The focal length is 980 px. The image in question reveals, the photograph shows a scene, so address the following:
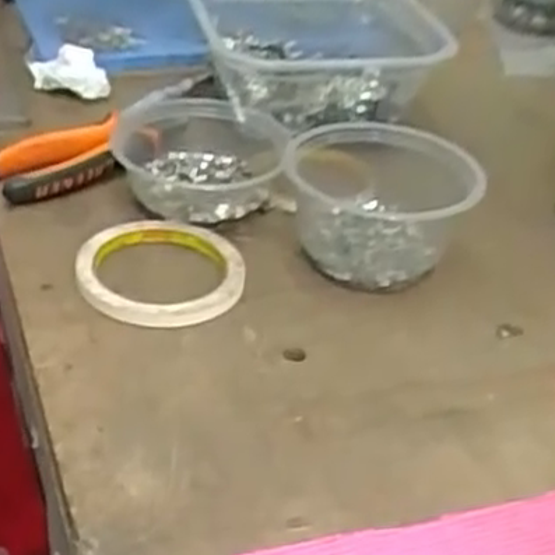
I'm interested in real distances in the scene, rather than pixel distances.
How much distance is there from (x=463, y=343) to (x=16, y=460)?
2.917 ft

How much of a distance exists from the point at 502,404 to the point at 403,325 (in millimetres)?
79

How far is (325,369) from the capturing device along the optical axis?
1.743 ft

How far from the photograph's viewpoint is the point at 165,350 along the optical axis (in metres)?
0.521

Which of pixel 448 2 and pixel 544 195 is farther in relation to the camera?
pixel 448 2

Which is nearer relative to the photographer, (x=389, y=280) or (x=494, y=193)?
(x=389, y=280)

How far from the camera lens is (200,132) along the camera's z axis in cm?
68.5

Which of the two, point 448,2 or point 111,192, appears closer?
point 111,192

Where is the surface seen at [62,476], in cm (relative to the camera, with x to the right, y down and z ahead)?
(-9.9, 9.2, 44.0)

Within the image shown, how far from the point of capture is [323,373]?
528mm

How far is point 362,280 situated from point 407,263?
29 millimetres

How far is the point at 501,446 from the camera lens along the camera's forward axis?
0.489 m

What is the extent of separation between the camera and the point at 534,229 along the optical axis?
2.218 feet

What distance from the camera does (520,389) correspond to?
1.730 feet

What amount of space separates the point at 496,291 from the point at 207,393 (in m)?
0.203

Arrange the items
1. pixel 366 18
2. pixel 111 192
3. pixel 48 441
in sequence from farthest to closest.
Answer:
pixel 366 18 → pixel 111 192 → pixel 48 441

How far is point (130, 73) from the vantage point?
804 mm

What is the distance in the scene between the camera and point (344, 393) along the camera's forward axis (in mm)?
516

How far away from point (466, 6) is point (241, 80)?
331 mm

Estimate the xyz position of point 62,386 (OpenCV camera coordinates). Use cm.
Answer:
(-11.0, 5.5, 48.8)

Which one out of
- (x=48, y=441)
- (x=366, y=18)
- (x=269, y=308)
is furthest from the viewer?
(x=366, y=18)

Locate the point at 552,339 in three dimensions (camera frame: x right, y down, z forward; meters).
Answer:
(0.156, 0.036, 0.567)
